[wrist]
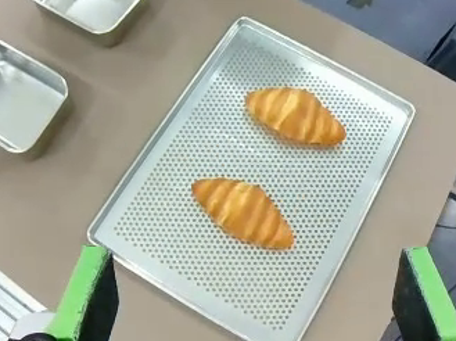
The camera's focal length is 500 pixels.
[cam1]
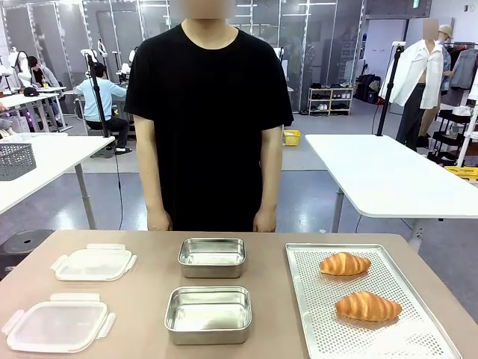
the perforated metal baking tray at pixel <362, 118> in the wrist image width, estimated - 12.2 in.
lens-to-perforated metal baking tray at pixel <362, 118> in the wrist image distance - 28.4 in.
